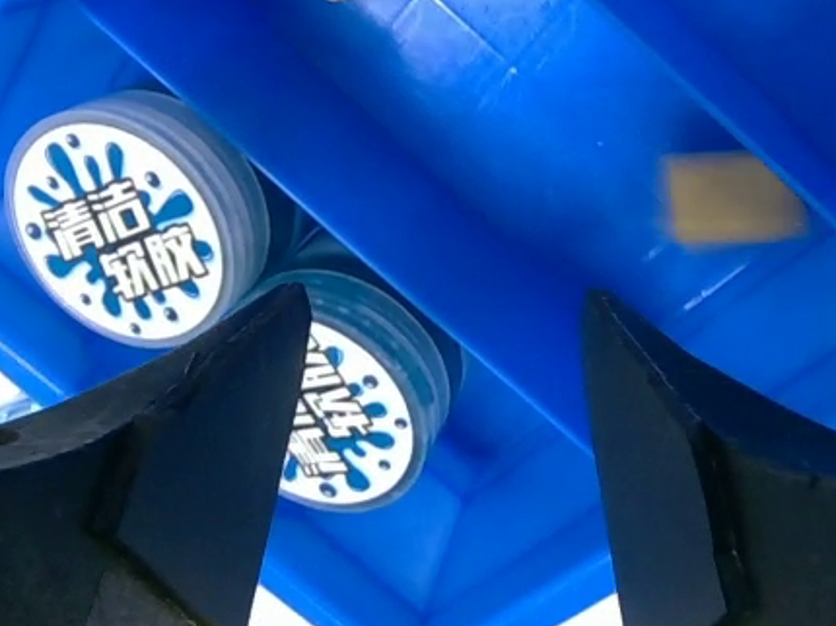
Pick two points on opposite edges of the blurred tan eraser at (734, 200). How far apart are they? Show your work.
Physical size ≈ 2.4 cm
Edge pixels: (732, 153), (737, 244)
Apparent size = √((737 - 732)² + (244 - 153)²) = 91 px
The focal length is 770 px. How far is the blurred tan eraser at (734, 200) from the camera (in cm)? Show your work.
Distance from the camera = focal length × physical size / apparent size = 770 × 2.4 / 91 = 20.3 cm
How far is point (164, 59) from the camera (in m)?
0.182
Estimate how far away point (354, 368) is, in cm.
18.2
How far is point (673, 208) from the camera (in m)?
0.205
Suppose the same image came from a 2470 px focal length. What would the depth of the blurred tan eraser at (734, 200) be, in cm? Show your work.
Distance from the camera = focal length × physical size / apparent size = 2470 × 2.4 / 91 = 65.1 cm
